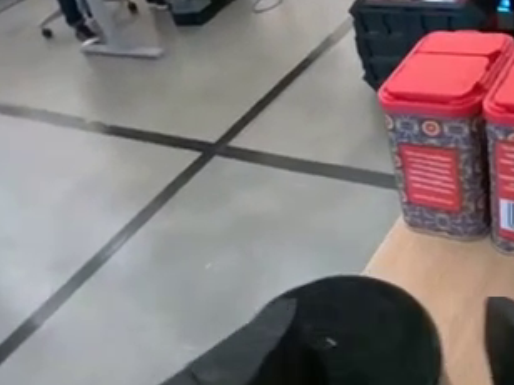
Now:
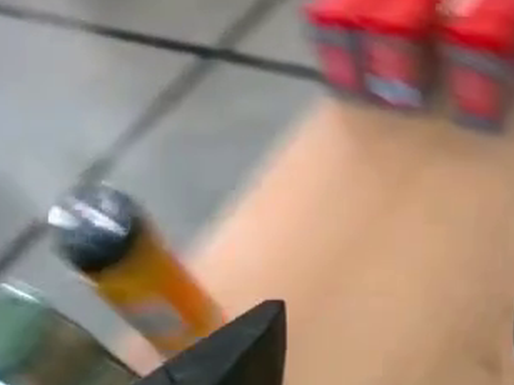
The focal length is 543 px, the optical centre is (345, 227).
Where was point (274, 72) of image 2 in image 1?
[279, 167]
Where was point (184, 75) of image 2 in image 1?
[185, 172]
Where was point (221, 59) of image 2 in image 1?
[218, 155]
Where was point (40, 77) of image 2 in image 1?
[32, 175]
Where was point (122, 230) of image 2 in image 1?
out of view
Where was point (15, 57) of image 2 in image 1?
[8, 155]
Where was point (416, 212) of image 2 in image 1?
out of view
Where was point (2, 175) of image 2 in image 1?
out of view
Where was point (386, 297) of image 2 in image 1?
out of view
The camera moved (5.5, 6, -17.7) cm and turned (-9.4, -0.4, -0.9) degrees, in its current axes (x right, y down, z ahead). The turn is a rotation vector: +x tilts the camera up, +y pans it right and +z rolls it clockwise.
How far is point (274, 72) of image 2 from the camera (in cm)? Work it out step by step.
In image 1: (279, 167)
Lens distortion: small
With the camera's turn undone = (279, 167) rotated by (9.4, 0.4, 0.9) degrees = (282, 73)
Disparity in x = 282 - 274 = 8 px, too small to triangulate
Depth ≈ 216.9 cm
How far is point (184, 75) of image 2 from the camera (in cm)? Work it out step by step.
In image 1: (185, 172)
Lens distortion: small
With the camera's turn undone = (185, 172) rotated by (9.4, 0.4, 0.9) degrees = (186, 77)
Disparity in x = 186 - 184 = 2 px, too small to triangulate
Depth ≈ 228.7 cm
